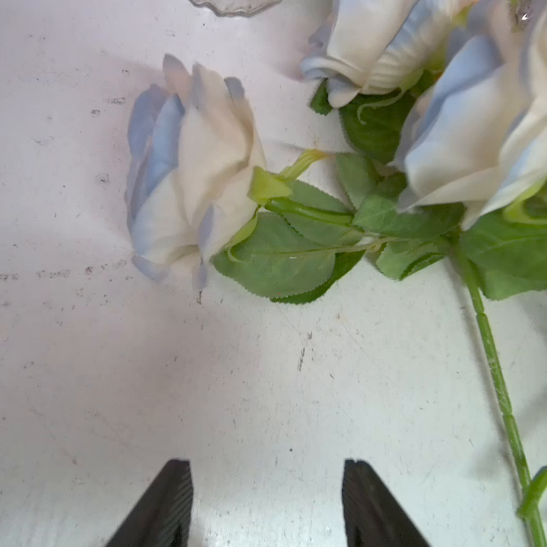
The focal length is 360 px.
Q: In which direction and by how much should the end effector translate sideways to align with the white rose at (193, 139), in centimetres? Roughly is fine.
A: To be in line with the white rose at (193, 139), the fingertips should slide 2 centimetres to the left.
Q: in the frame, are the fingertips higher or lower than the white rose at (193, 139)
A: The fingertips are lower in the frame.
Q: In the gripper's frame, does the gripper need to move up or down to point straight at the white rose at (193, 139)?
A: To aim directly at the white rose at (193, 139), the end effector must shift, in its own frame, up.
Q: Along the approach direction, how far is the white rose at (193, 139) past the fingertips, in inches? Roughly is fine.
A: Along the tool axis, the white rose at (193, 139) sits beyond the tool tip by 2 inches.
